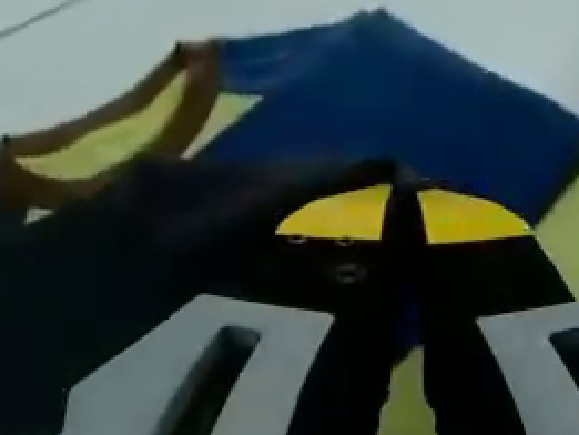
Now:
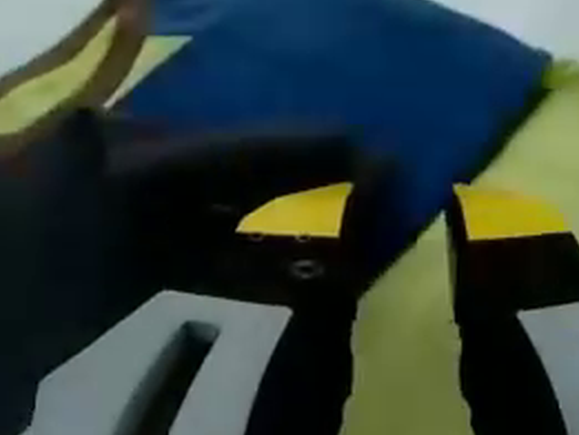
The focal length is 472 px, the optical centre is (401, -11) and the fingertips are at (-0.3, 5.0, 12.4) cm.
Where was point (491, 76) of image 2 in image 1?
[539, 141]
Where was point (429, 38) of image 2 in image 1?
[483, 104]
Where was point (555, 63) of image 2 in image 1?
out of view
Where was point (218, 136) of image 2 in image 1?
[284, 181]
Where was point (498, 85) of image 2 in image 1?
[545, 150]
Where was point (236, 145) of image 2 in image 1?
[298, 185]
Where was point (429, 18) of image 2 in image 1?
[483, 86]
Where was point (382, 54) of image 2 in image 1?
[438, 116]
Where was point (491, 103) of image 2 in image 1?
[538, 166]
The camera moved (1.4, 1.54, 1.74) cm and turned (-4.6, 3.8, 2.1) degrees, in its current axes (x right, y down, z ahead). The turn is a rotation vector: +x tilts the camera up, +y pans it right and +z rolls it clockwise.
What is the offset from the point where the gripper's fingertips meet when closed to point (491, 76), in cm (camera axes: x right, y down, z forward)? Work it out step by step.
Same point in image 1: (539, 141)
Lens distortion: too large to triangulate
Estimated depth ~ 18.4 cm
Right of the camera = (x - centre x) * depth / focal length = (491 - 401) * 18.4 / 472 = 3.5 cm
Down from the camera = (y - centre y) * depth / focal length = (76 - (-11)) * 18.4 / 472 = 3.4 cm
Offset = (right, down, depth) - fingertips = (3.5, 3.4, 18.4) - (-0.3, 5.0, 12.4) = (3.8, -1.6, 6.0) cm
Between the fingers? no
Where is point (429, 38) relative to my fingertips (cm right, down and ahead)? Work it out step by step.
Same point in image 1: (483, 104)
Lens distortion: too large to triangulate
Estimated depth ~ 20.3 cm
Right of the camera = (x - centre x) * depth / focal length = (429 - 401) * 20.3 / 472 = 1.2 cm
Down from the camera = (y - centre y) * depth / focal length = (38 - (-11)) * 20.3 / 472 = 2.1 cm
Offset = (right, down, depth) - fingertips = (1.2, 2.1, 20.3) - (-0.3, 5.0, 12.4) = (1.5, -2.9, 7.9) cm
Between the fingers? no
